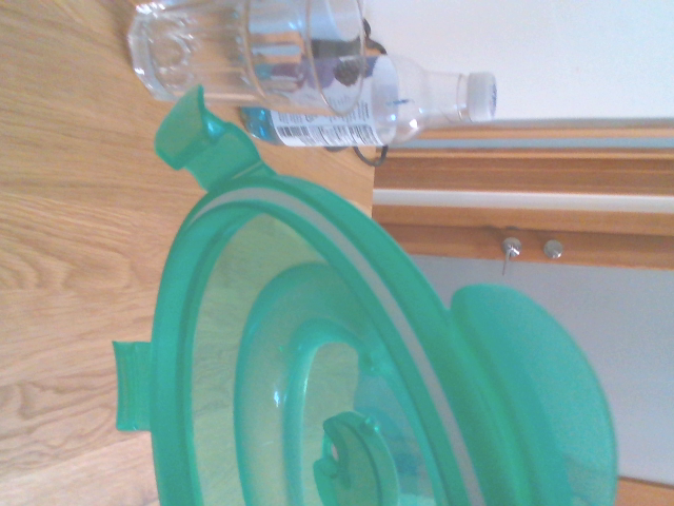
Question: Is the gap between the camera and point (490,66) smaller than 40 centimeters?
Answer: Nope.

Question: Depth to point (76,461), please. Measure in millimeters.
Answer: 399 millimeters.

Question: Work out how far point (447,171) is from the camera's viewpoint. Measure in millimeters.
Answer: 2250 millimeters.

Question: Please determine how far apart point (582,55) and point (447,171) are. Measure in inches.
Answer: 54.8 inches.

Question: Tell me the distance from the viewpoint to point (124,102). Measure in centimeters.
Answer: 42.0 centimeters.

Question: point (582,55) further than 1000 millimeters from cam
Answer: Nope.

